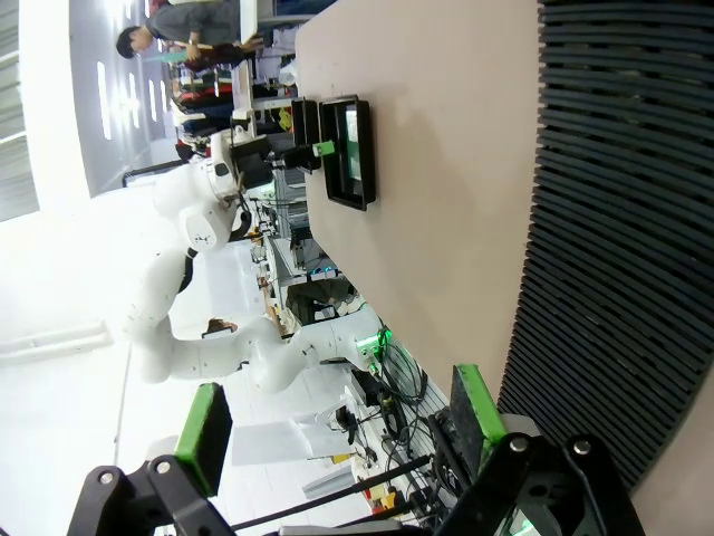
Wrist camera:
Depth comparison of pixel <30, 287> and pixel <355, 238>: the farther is pixel <30, 287>.
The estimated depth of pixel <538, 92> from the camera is 0.29 m.
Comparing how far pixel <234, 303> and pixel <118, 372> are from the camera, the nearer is pixel <234, 303>.
